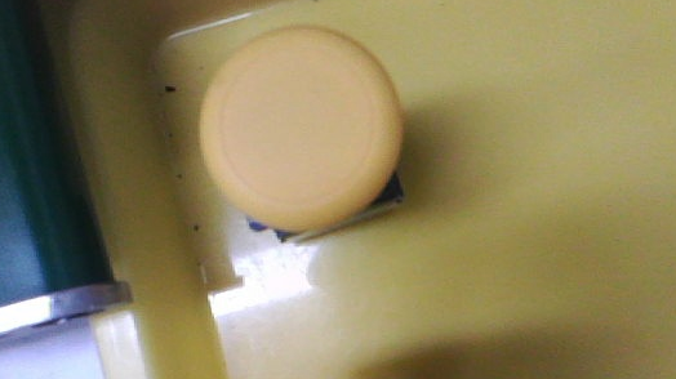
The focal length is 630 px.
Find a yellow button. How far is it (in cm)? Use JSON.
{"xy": [302, 111], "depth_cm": 12.2}
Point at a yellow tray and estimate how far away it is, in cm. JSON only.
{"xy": [552, 279], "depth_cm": 19.2}
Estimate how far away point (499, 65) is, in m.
0.19
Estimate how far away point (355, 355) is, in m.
0.20
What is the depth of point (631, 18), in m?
0.19
